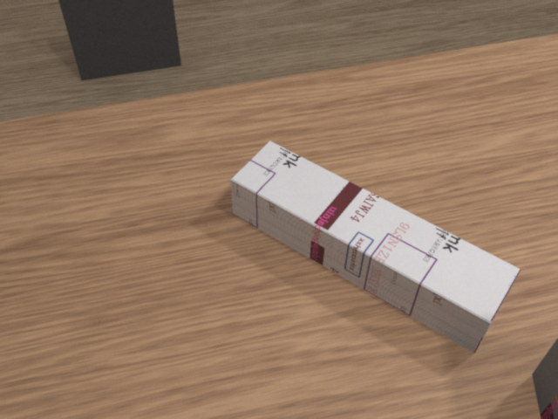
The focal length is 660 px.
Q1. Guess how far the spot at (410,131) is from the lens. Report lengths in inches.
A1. About 21.5 in.

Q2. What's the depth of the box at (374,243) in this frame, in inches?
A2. About 16.6 in.

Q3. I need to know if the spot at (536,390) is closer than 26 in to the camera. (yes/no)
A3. Yes.

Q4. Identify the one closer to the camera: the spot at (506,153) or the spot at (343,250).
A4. The spot at (343,250).

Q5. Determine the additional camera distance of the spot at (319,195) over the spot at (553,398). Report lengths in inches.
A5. About 2.9 in.

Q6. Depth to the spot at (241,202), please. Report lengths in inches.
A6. About 18.4 in.

